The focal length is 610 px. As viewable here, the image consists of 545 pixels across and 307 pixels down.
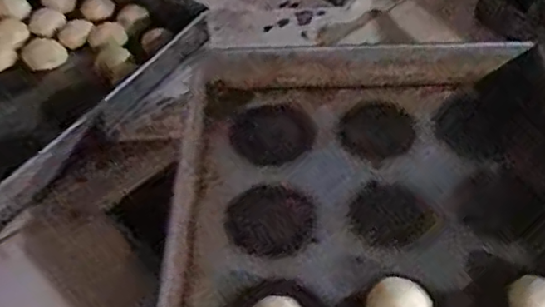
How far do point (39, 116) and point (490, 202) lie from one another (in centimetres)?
61.2

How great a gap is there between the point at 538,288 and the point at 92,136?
53.5cm

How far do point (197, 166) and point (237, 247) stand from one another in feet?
0.327

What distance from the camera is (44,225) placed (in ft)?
2.406

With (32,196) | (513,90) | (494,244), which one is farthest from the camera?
(32,196)

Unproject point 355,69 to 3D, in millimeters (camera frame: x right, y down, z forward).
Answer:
(105, -103, 746)

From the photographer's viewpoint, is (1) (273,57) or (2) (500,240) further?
(1) (273,57)

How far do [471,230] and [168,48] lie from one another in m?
0.468

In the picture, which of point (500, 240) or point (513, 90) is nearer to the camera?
point (500, 240)

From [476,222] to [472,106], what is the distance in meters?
0.151

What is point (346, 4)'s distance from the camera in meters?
0.988

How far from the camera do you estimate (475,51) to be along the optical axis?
28.05 inches

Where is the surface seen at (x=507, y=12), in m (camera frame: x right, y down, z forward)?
(0.365, -0.219, 0.904)

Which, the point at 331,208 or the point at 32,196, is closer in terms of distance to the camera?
the point at 331,208

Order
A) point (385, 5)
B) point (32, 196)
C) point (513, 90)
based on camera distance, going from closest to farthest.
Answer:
1. point (513, 90)
2. point (32, 196)
3. point (385, 5)

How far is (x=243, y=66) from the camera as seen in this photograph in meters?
0.754

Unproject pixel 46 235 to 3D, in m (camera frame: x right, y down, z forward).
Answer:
(-0.239, 0.089, 0.727)

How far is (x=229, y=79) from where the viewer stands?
29.38 inches

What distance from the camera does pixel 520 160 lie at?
0.619m

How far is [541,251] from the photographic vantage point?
567mm

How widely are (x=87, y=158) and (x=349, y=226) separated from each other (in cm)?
33.5

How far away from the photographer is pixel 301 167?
67.6cm

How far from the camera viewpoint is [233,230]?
24.32 inches
